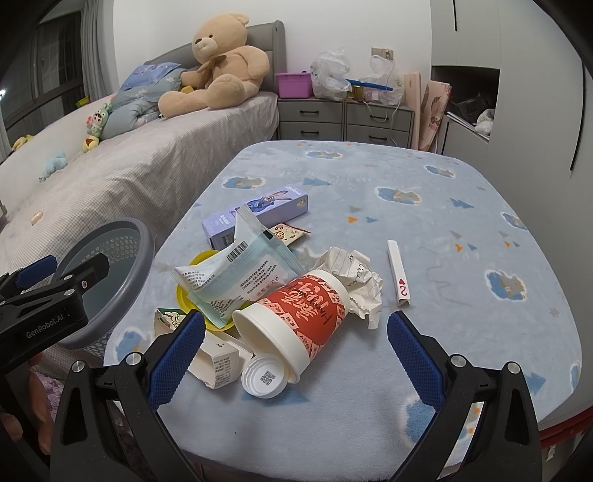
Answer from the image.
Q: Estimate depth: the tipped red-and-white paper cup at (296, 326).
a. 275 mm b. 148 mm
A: b.
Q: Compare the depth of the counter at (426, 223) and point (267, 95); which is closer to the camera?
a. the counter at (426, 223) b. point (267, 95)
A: a.
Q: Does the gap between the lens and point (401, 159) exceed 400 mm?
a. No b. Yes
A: b.
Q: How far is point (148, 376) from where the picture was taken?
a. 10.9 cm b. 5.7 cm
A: b.
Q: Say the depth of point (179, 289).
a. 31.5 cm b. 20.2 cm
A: b.
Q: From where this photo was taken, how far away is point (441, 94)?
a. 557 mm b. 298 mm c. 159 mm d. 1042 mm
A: d.
